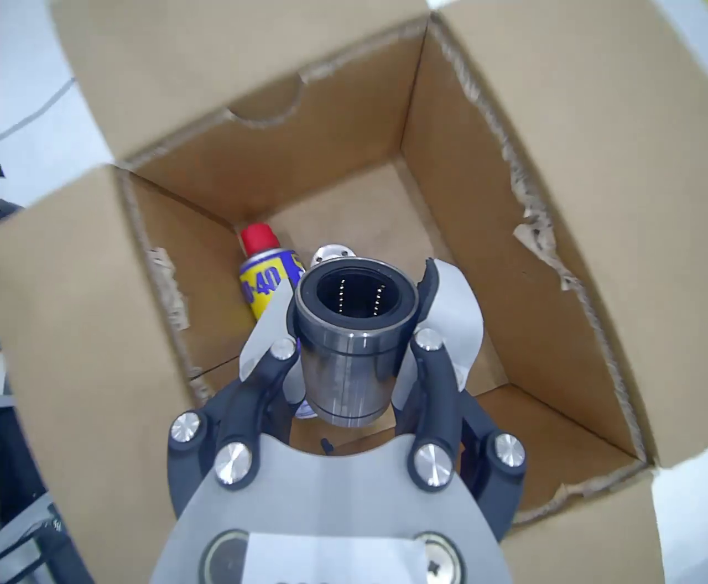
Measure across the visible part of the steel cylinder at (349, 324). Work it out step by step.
Actual size ≈ 7.7 cm
Edge pixels: (319, 415), (371, 259)
Apparent size = √((371 − 319)² + (415 − 259)²) = 164 px
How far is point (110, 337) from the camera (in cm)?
15.5
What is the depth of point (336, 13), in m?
0.15
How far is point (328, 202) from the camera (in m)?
0.30
